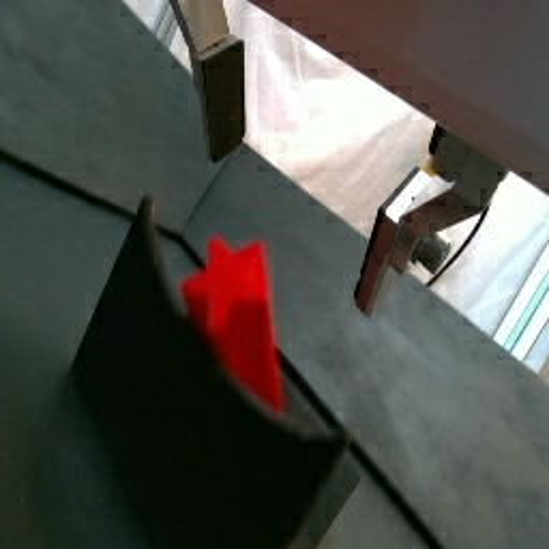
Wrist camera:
Point x=402, y=408 from point x=327, y=277, distance? Use cm. Reply in plain English. -> I get 14.7 cm.
Work out how far point x=327, y=277 is from the camera's viewpoint. Use cm. Reply in plain English. -> 42.4 cm.
How far away does point x=406, y=414 sit from the point where this was shot? Use cm. Reply in plain English. -> I'd say 32.5 cm.
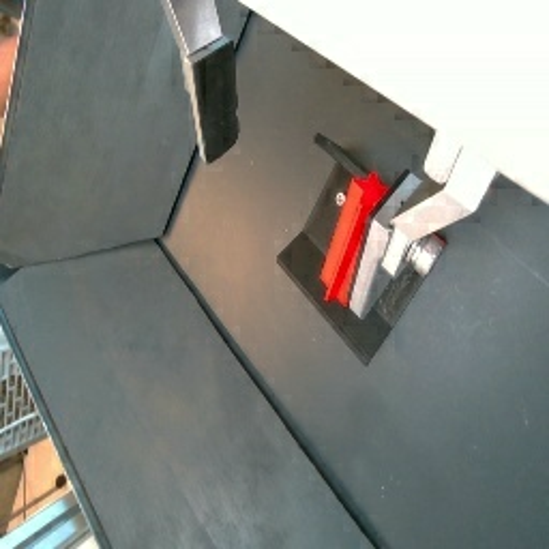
Point x=155, y=457 from point x=91, y=429, distance? Use cm. Reply in plain English. -> I get 8.3 cm.
Work out how far point x=91, y=429 is from the camera's viewpoint. Use cm. Reply in plain English. -> 39.0 cm.
How far away does point x=230, y=453 sit from the point where this was shot? Use cm. Reply in plain English. -> I'd say 37.8 cm.
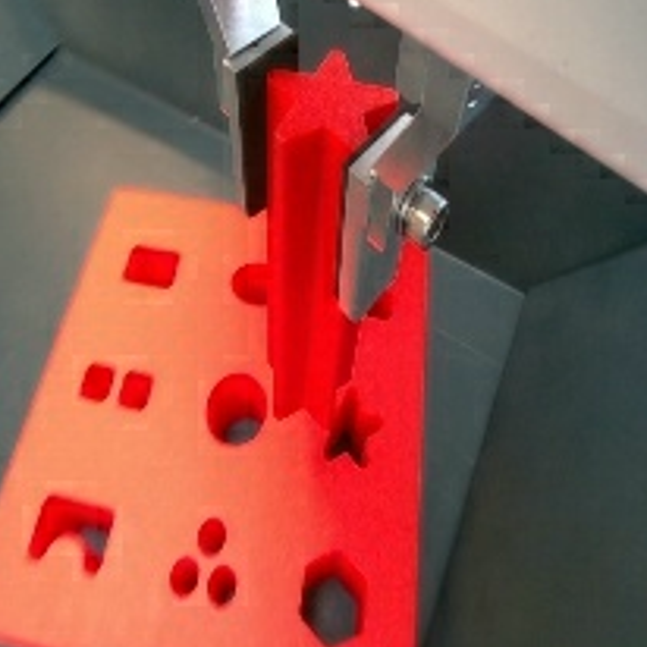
Point x=161, y=614 from point x=7, y=532, distance? Use cm. Reply in plain English. -> I get 9.3 cm.
Work out how far point x=7, y=532 is from the camera's viewpoint. Use cm. Reply in plain English. -> 25.1 cm.
How far away does point x=10, y=108 sit from the point where this was shot? Use cm. Reply in plain English. -> I'd say 45.6 cm.
